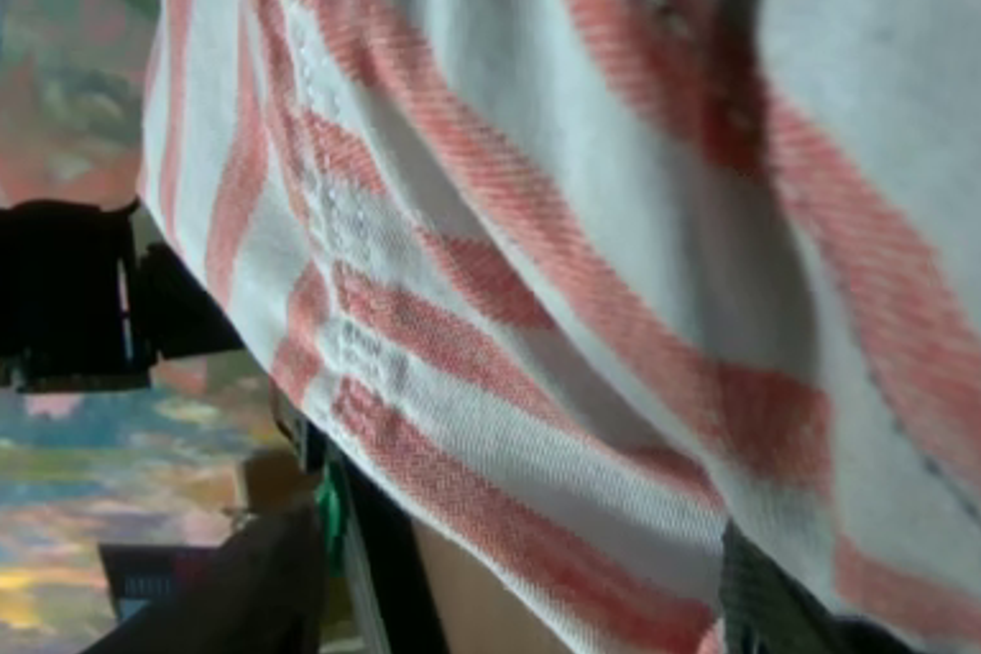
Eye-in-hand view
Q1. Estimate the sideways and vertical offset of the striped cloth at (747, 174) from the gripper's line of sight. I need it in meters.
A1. Right 0.019 metres, up 0.048 metres.

